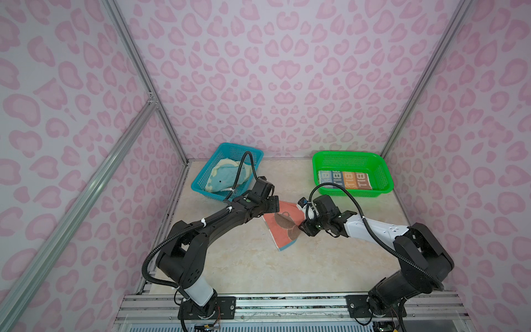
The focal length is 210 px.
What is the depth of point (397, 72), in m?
0.89
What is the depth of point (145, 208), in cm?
92.0
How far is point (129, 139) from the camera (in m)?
0.76
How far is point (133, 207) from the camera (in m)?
0.84
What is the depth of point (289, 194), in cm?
107.2
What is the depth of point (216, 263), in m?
0.85
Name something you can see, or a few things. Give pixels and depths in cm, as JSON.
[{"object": "aluminium base rail", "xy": [138, 306], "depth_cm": 76.0}, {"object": "left diagonal aluminium strut", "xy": [65, 225], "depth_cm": 53.5}]
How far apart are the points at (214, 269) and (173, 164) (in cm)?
63.6
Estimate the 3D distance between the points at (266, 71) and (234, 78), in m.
0.14
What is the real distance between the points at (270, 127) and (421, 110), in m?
0.71
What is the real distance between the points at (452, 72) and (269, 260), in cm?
102.4
